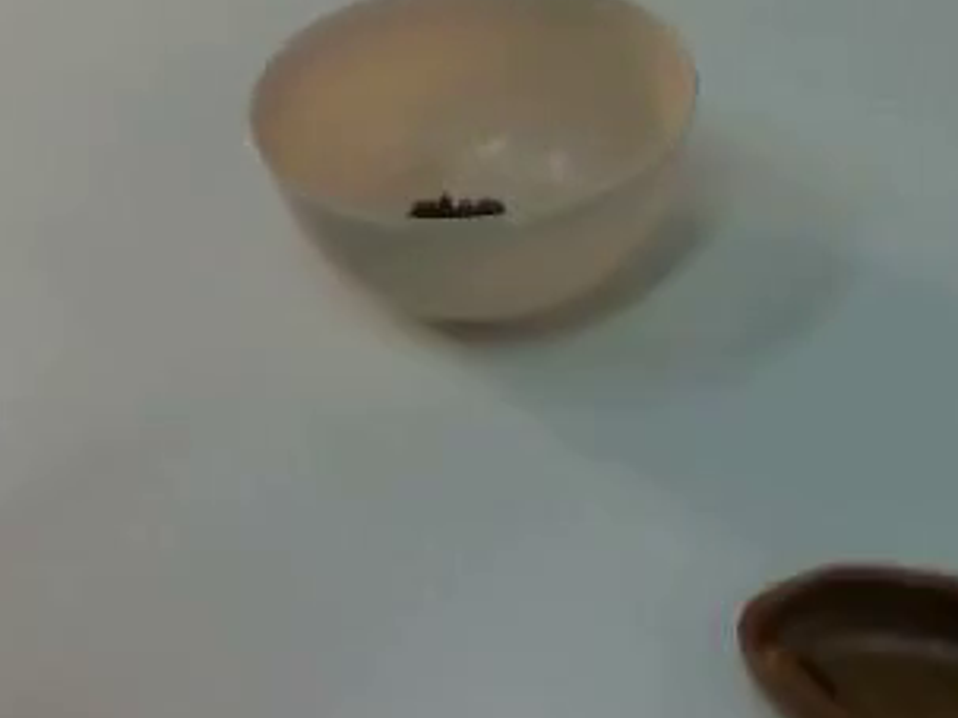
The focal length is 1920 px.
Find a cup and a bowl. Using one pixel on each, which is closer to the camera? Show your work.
Cup: at (921, 691), depth ≈ 51.1 cm
Bowl: at (475, 140), depth ≈ 68.4 cm
Comparison: 51.1 < 68.4
Answer: cup
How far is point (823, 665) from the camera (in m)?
0.52
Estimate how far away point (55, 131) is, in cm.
72.8
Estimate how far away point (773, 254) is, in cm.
66.0
